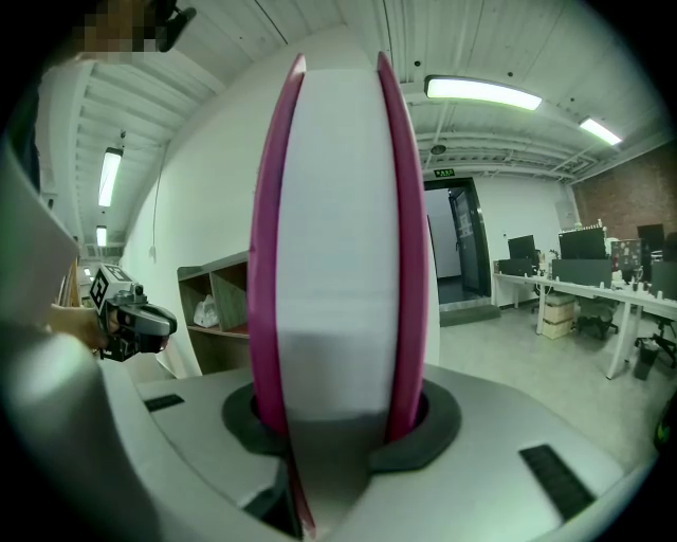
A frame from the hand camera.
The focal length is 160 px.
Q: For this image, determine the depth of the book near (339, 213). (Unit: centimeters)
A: 5.5 cm
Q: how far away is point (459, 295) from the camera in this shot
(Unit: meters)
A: 2.879 m
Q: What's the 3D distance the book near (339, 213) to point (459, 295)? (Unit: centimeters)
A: 380.2 cm
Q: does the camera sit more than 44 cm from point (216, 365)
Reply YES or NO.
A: YES
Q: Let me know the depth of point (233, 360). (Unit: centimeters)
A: 62.2 cm
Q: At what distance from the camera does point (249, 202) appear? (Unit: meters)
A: 0.538 m
